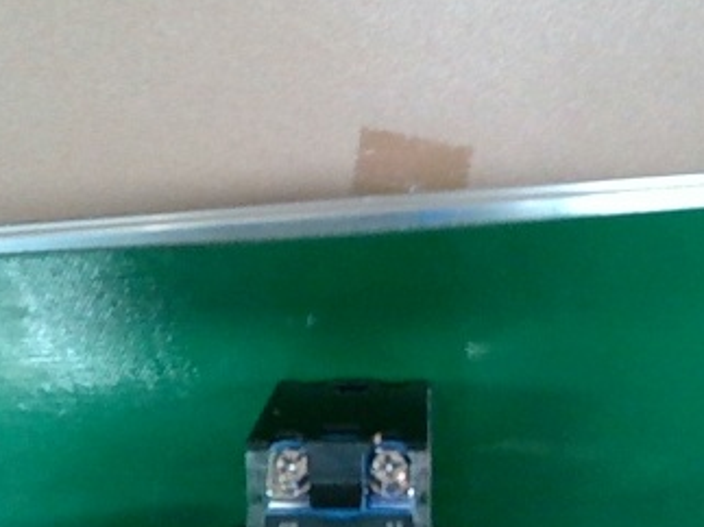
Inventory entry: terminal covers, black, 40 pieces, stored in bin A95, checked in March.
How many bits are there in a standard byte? A standard byte has eight bits.
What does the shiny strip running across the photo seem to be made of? It seems to be made of metal.
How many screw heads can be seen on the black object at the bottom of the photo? Two screw heads
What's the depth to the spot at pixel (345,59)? 21.7 centimetres.
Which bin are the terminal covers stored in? The terminal covers are stored in bin A95.
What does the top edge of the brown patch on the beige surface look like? Jagged, like torn tape
